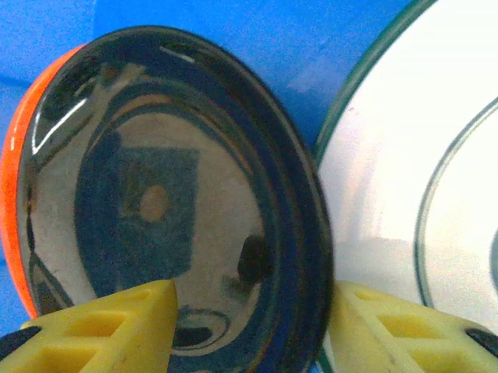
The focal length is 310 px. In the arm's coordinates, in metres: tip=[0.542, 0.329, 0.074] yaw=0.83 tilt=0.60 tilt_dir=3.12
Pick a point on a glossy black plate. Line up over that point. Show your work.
Glossy black plate: at (172, 195)
Going straight down, the gripper lands at: (253, 294)
Error right in the picture ≈ -0.032 m
Error up in the picture ≈ 0.030 m
Picture right, in the arm's axes = (cos(yaw), sin(yaw)) = (cos(0.83), sin(0.83)) = (0.675, 0.738)
Picture up, in the arm's axes = (-sin(yaw), cos(yaw)) = (-0.738, 0.675)
Move = error right · picture right + error up · picture up = -0.032 · (0.675, 0.738) + 0.030 · (-0.738, 0.675) = (-0.044, -0.003) m
Target = tip + move = (0.542, 0.329) + (-0.044, -0.003) = (0.498, 0.326) m
Length of the move = √((-0.044)² + (-0.003)²) = 0.044 m
Lined up before the move (within 0.02 m)? 0.044 ≥ 0.02, so no
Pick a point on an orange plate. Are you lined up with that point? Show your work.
Orange plate: at (12, 195)
Going straight down, the gripper lands at: (253, 294)
Error right in the picture ≈ -0.122 m
Error up in the picture ≈ 0.028 m
Picture right, in the arm's axes = (cos(yaw), sin(yaw)) = (cos(0.83), sin(0.83)) = (0.675, 0.738)
Picture up, in the arm's axes = (-sin(yaw), cos(yaw)) = (-0.738, 0.675)
Move = error right · picture right + error up · picture up = -0.122 · (0.675, 0.738) + 0.028 · (-0.738, 0.675) = (-0.103, -0.071) m
Target = tip + move = (0.542, 0.329) + (-0.103, -0.071) = (0.439, 0.258) m
Length of the move = √((-0.103)² + (-0.071)²) = 0.125 m
Lined up (within 0.02 m)? 0.125 ≥ 0.02, so no
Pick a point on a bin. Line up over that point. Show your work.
Bin: at (234, 32)
Going straight down, the gripper lands at: (253, 294)
Error right in the picture ≈ -0.029 m
Error up in the picture ≈ 0.104 m
Picture right, in the arm's axes = (cos(yaw), sin(yaw)) = (cos(0.83), sin(0.83)) = (0.675, 0.738)
Picture up, in the arm's axes = (-sin(yaw), cos(yaw)) = (-0.738, 0.675)
Move = error right · picture right + error up · picture up = -0.029 · (0.675, 0.738) + 0.104 · (-0.738, 0.675) = (-0.096, 0.049) m
Target = tip + move = (0.542, 0.329) + (-0.096, 0.049) = (0.446, 0.378) m
Length of the move = √((-0.096)² + 0.049²) = 0.108 m
Lined up before the move (within 0.02 m)? 0.108 ≥ 0.02, so no
